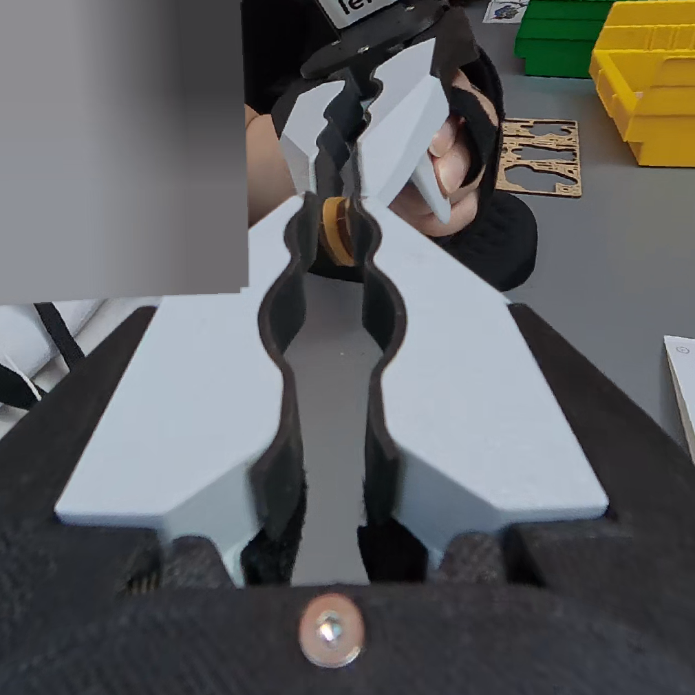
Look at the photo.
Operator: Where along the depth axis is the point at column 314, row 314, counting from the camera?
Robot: Roughly 372mm.
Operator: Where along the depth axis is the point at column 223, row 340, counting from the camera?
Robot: Roughly 89mm.
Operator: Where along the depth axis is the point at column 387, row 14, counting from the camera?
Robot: Roughly 246mm.
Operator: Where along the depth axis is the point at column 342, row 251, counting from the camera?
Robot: Roughly 149mm.
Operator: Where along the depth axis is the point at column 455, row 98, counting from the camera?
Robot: Roughly 193mm.
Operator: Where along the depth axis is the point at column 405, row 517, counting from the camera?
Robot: Roughly 79mm.
